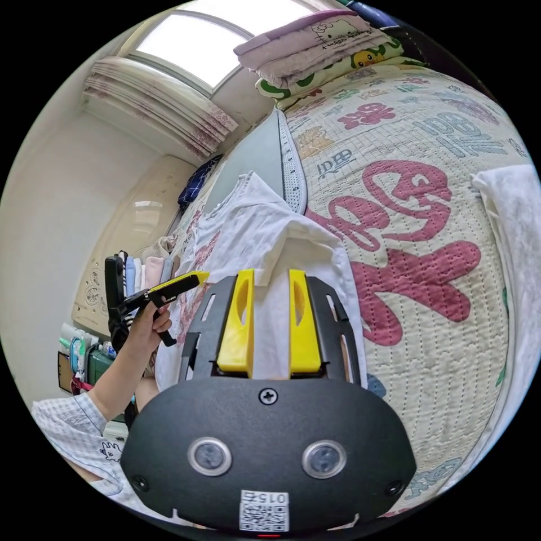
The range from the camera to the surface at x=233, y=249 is 35.0 cm.
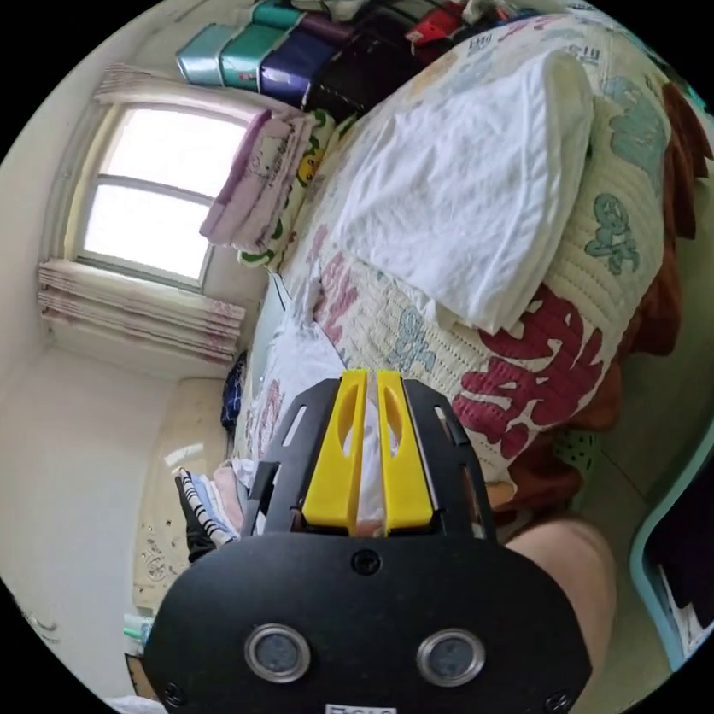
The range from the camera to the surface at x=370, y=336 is 36.9 cm.
